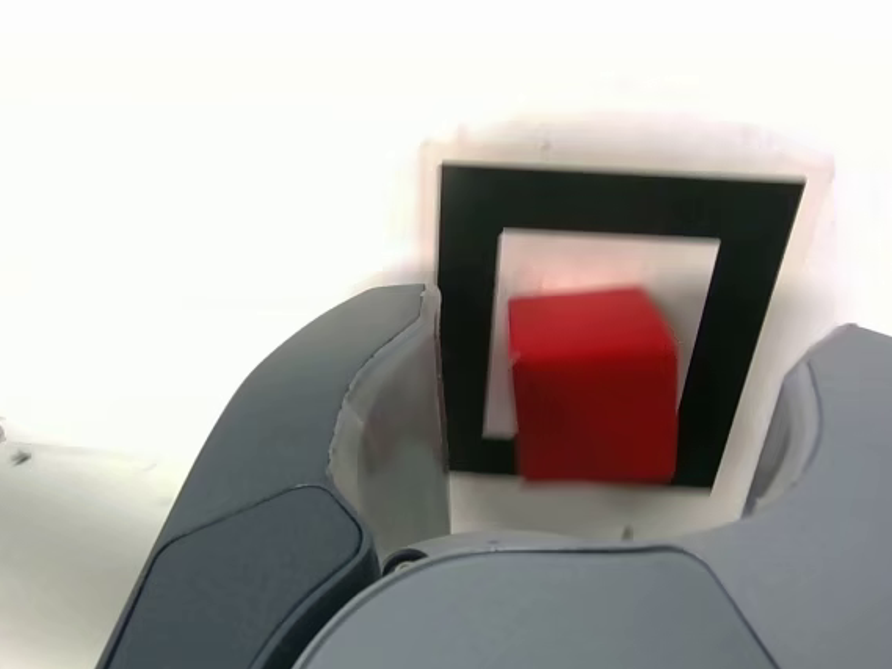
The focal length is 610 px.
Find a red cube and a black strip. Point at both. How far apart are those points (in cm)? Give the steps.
Red cube: pixel (594, 354), depth: about 15.2 cm
Black strip: pixel (748, 213), depth: about 16.6 cm
Offset in the image plane: about 6.0 cm
Depth offset = 16.6 - 15.2 = 1.4 cm
Distance = sqrt(offset in the image plane^2 + depth offset^2) = sqrt(6.0^2 + 1.4^2) = 6.2 cm
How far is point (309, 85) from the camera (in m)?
0.16
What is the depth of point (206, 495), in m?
0.08
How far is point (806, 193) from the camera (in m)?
0.16
